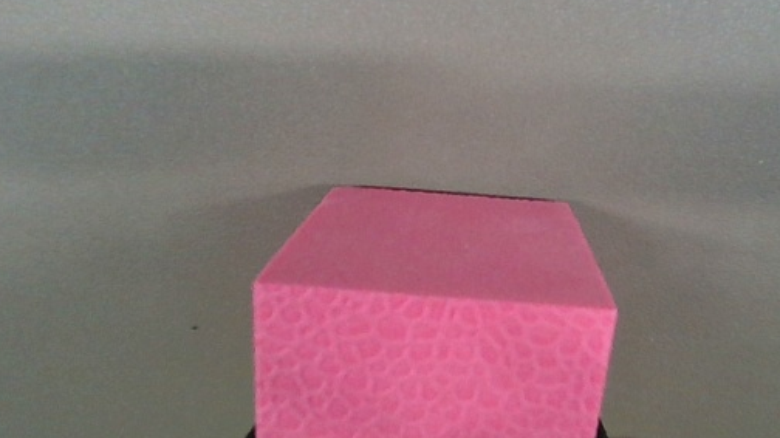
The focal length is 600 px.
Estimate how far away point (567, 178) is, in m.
0.16
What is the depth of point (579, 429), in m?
0.10
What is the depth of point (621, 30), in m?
0.15
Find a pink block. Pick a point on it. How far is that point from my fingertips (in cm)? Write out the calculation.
Where the fingertips would meet: at (434, 398), depth ≈ 16.4 cm
Pink block: at (434, 328), depth ≈ 9.6 cm
Ahead = object depth − fingertip depth = 9.6 − 16.4 = -6.8 cm
Right of the fingertips ≈ 0.4 cm
Down from the fingertips ≈ -3.6 cm
Total distance = √(ahead² + right² + down²) = √((-6.8)² + 0.4² + (-3.6)²) = 7.7 cm
